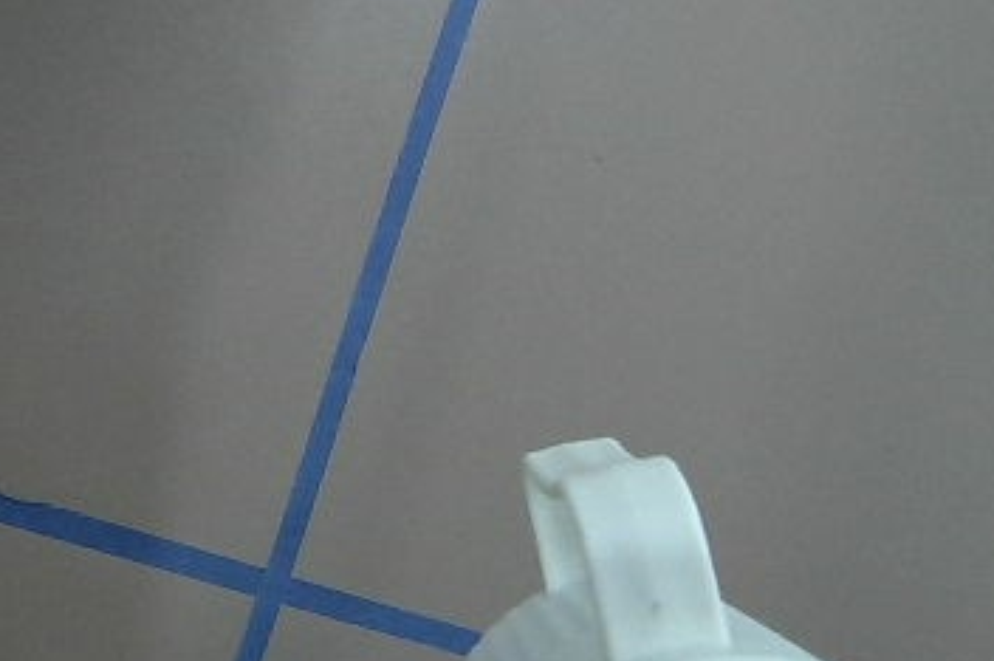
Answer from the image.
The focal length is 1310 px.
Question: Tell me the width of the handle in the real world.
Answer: 2.6 centimeters

